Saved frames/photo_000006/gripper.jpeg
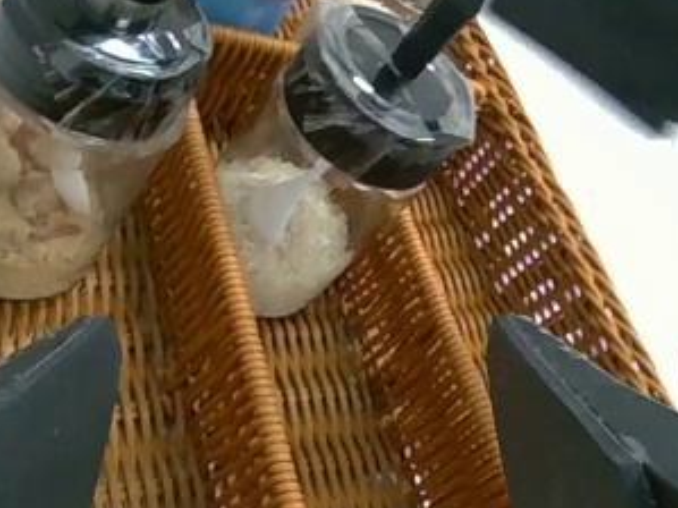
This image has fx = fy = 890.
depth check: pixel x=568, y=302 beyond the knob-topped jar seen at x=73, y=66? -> Yes.
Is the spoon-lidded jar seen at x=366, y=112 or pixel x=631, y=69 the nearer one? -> pixel x=631, y=69
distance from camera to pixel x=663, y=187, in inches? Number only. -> 24.0
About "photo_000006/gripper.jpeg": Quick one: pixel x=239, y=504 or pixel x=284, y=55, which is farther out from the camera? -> pixel x=284, y=55
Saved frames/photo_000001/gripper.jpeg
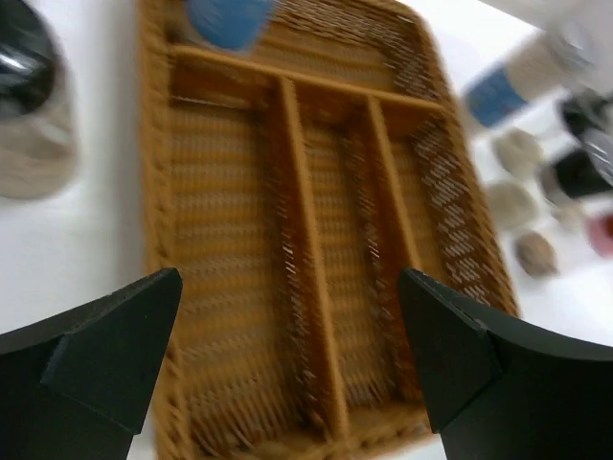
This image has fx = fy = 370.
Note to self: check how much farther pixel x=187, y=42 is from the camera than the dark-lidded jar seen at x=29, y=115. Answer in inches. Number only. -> 4.7
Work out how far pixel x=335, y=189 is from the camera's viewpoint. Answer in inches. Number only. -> 13.3
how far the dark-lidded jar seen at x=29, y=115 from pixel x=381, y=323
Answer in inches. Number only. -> 10.7
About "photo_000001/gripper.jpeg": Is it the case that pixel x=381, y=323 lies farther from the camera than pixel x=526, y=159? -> No.
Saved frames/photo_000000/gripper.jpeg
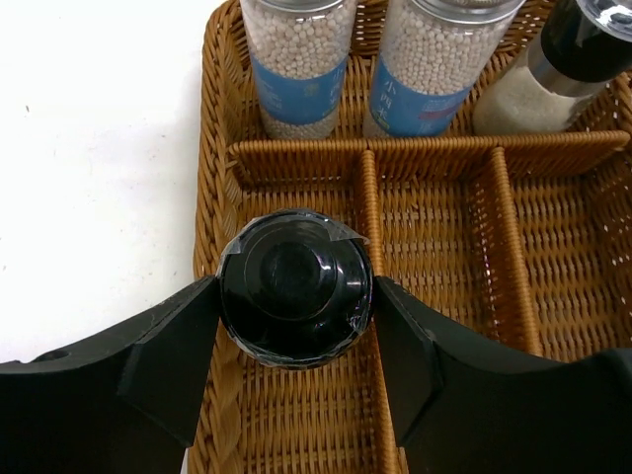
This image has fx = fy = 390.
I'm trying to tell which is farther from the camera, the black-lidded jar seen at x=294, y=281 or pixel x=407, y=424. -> black-lidded jar seen at x=294, y=281
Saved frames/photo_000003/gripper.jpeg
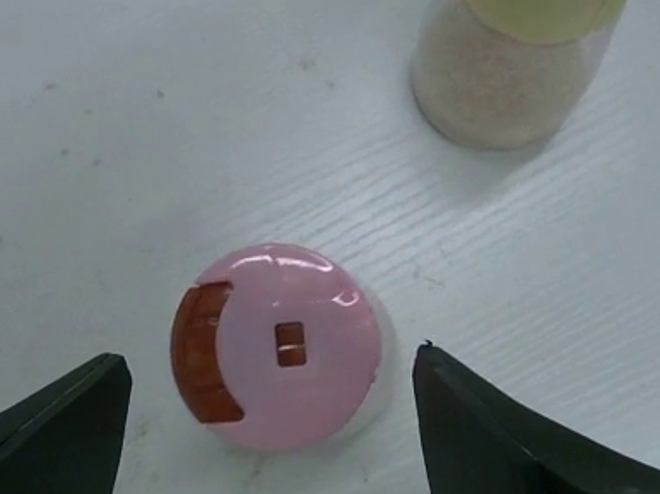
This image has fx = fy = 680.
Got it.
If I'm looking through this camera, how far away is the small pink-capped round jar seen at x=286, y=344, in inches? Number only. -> 5.8
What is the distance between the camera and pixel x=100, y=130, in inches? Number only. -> 10.7
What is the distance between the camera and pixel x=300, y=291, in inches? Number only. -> 5.9
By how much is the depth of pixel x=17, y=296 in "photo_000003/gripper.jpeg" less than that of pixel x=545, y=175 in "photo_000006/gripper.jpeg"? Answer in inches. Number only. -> 5.9
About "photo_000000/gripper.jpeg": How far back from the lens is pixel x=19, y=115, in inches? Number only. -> 12.5
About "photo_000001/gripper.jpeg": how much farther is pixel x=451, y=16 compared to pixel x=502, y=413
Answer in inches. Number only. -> 19.2
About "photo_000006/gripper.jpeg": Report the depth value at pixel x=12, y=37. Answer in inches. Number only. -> 8.6
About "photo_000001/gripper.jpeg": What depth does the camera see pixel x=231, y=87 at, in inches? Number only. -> 11.2
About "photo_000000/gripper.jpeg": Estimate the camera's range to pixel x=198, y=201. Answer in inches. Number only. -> 9.2
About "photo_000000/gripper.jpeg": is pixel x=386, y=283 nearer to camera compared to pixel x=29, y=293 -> Yes.
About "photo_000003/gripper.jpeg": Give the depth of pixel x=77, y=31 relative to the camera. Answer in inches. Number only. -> 11.0
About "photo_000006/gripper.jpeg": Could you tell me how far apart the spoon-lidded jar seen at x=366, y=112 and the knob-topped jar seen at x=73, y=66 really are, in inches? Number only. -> 3.5
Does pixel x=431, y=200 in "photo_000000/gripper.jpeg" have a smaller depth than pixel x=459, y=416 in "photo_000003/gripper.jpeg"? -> No.
